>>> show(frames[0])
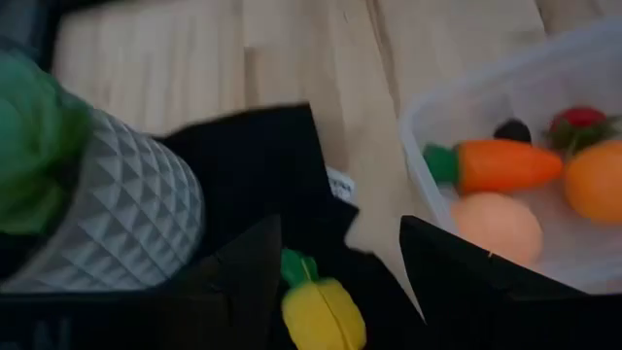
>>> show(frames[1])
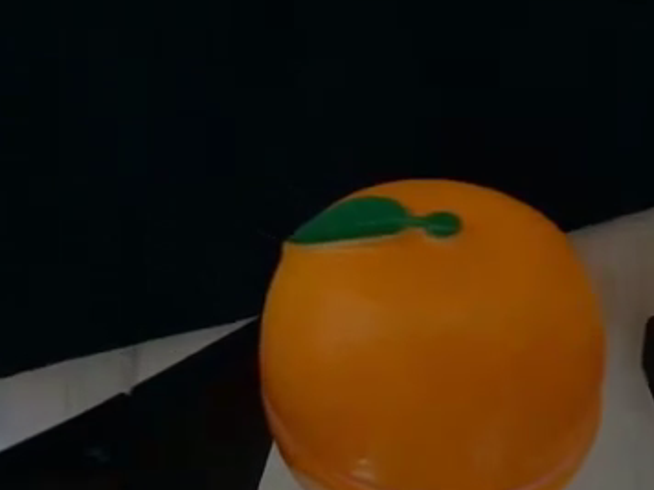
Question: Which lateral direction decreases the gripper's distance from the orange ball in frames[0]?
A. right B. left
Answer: A.

